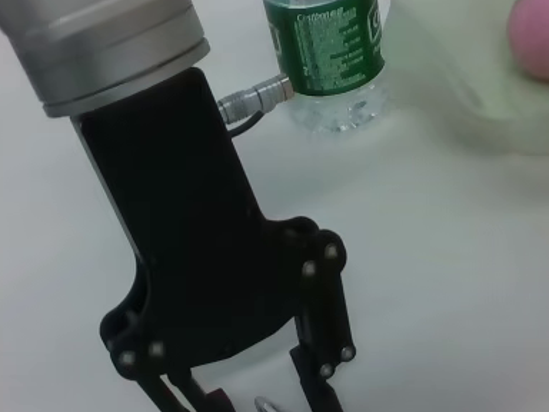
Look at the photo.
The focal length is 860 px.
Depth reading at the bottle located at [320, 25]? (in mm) 436 millimetres
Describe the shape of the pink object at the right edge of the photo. The visible part is rounded, like part of a ball or a fruit.
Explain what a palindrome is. A palindrome is a word or phrase that reads the same forwards and backwards, such as "level".
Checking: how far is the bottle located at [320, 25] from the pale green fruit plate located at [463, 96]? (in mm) 80 millimetres
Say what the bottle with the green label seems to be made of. Clear plastic
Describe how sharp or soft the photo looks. The photo looks somewhat soft and slightly blurry, with little fine detail.
